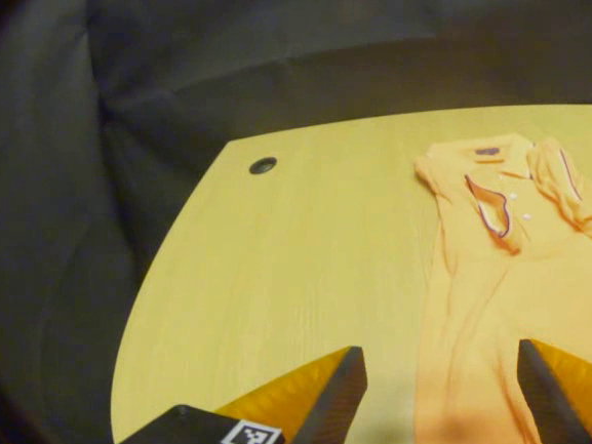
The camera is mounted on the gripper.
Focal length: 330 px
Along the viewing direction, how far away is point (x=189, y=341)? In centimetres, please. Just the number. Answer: 35.3
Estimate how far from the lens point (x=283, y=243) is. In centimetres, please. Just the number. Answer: 44.1
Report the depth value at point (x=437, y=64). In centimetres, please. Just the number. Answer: 54.0
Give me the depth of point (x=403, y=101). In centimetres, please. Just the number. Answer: 61.7
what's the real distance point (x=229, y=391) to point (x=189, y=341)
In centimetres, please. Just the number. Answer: 9.1
